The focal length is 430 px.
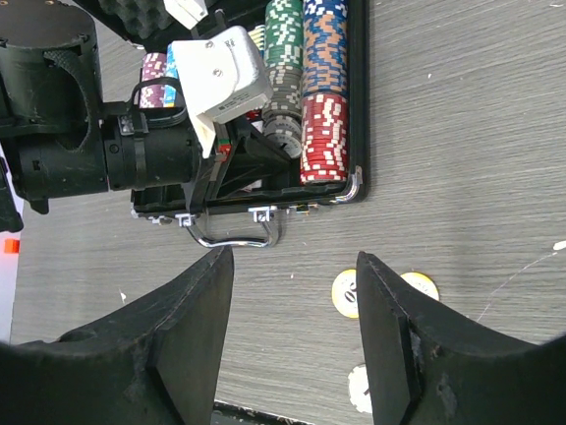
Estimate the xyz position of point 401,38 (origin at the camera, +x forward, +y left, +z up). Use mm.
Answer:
(359, -102, 149)

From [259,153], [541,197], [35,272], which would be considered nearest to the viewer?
[541,197]

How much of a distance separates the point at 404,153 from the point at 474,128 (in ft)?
0.186

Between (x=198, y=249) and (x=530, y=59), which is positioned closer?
(x=530, y=59)

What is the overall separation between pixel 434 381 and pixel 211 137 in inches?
8.75

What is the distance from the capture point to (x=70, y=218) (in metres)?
0.661

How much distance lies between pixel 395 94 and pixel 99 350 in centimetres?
34.2

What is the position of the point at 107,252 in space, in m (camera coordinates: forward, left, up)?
(0.589, 0.239, -0.054)

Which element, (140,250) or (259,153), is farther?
(140,250)

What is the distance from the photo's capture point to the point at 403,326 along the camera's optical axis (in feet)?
0.267

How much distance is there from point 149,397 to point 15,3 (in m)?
0.239

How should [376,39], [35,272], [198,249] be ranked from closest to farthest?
1. [376,39]
2. [198,249]
3. [35,272]

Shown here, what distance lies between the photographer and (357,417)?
344 mm

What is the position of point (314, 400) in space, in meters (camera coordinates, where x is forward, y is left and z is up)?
(0.369, -0.028, -0.164)

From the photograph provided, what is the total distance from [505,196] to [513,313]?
0.268 feet

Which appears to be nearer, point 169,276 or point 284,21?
point 284,21

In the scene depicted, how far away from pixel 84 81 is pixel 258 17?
23.6 centimetres

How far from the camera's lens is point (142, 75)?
1.650ft

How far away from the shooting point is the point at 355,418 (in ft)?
1.130

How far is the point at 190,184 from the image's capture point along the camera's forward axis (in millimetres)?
322

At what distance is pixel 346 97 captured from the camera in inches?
13.87

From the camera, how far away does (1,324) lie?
2.595ft

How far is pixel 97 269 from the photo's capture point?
59.7cm
